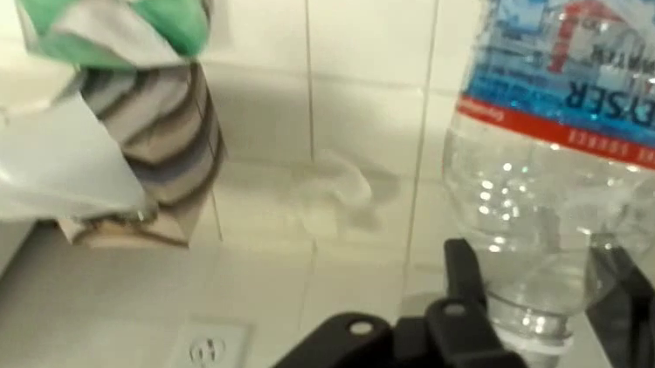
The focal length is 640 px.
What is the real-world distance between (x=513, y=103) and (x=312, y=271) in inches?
24.65

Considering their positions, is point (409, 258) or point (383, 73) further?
point (409, 258)

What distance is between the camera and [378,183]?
68.3 cm

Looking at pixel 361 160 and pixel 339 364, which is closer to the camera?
pixel 339 364

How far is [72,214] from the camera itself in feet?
1.756

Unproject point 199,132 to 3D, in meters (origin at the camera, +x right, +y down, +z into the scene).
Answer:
(-0.114, -0.047, 0.611)

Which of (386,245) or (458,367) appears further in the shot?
(386,245)

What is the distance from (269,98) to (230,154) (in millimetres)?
89

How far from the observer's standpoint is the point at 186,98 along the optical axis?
0.590 m

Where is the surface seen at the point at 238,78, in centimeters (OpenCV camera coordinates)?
(-8.1, -9.8, 62.3)

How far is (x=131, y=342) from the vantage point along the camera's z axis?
68.1cm

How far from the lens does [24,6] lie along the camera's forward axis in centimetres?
59.6

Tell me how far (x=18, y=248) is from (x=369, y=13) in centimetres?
48.4

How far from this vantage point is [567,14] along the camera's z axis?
0.124m

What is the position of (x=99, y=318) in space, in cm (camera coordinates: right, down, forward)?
(-23.2, 14.1, 70.1)

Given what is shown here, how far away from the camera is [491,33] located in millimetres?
141

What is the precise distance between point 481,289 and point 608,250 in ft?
0.102

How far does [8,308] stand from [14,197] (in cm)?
28.1

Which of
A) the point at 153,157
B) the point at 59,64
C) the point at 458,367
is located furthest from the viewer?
the point at 59,64

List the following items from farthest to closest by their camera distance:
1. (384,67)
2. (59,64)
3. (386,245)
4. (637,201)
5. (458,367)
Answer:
(386,245), (59,64), (384,67), (637,201), (458,367)

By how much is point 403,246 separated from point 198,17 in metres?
0.339

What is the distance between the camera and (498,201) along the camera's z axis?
0.464 feet

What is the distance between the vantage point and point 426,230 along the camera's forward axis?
2.364 ft
